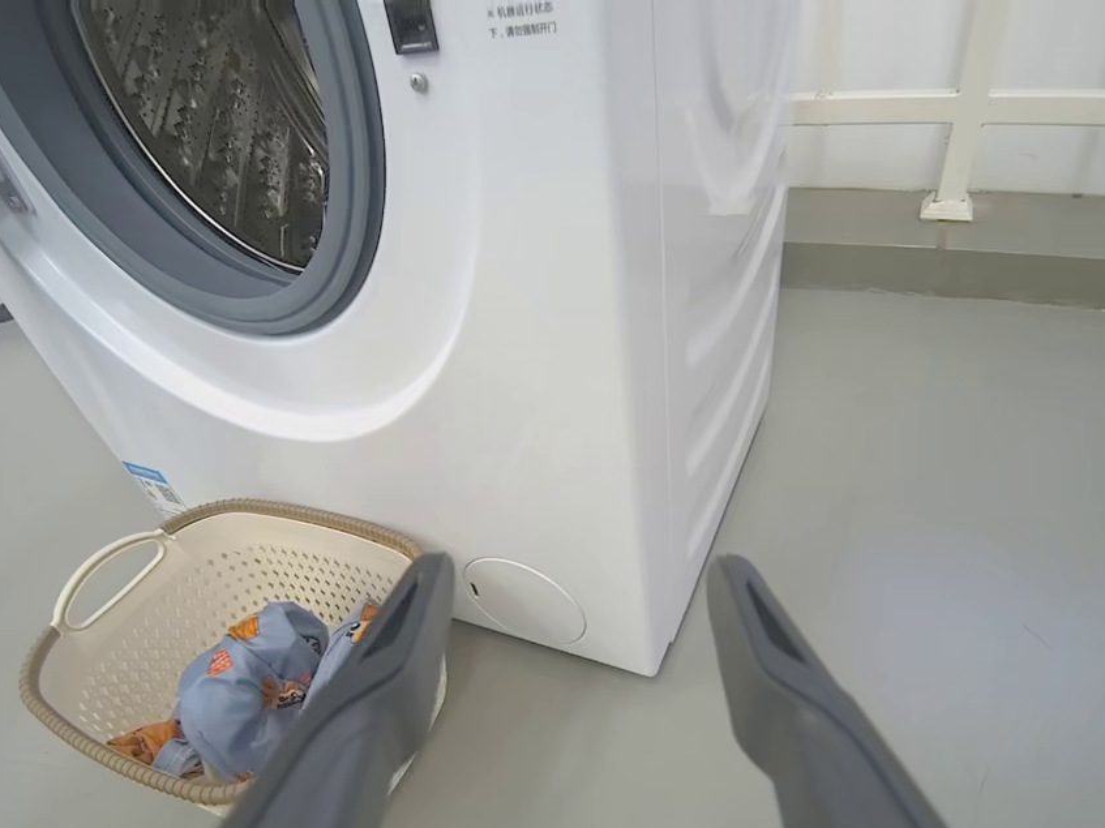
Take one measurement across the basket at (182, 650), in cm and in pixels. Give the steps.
Actual size ≈ 22.7 cm
Edge pixels: (99, 763), (289, 505)
Size in the image = √((289 − 99)² + (763 − 505)²) = 320 px
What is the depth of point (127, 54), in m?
0.472
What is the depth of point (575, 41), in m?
0.233
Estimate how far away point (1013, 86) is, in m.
0.875
